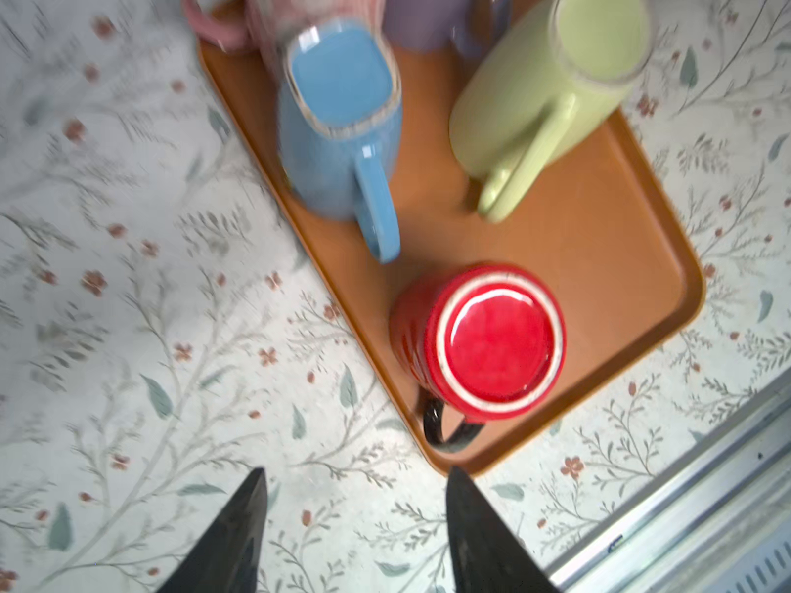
If this image were displayed mirrored, would the part of the tray at pixel x=593, y=231 show up on the left or right half?
Answer:
left
Should I advise someone starting from the pink mug at pixel x=280, y=27 to search to the left in the image for the purple mug at pixel x=421, y=23?
Answer:
no
If the two objects switched spots, which would shift right in the camera's view, the pink mug at pixel x=280, y=27 or the purple mug at pixel x=421, y=23?
Answer:
the pink mug
